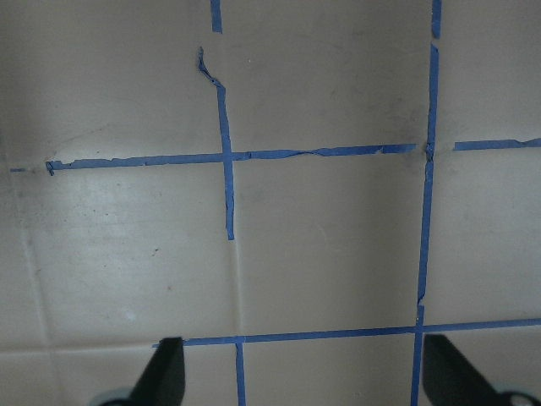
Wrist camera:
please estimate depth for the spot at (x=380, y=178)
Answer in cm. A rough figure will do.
~46 cm
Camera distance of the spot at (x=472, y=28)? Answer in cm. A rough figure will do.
~43 cm
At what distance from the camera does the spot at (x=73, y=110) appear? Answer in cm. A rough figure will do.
~43 cm
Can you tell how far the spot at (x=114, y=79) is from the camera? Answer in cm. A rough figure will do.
~43 cm
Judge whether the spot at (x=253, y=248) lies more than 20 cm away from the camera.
yes
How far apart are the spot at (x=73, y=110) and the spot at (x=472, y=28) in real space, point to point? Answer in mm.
~448 mm
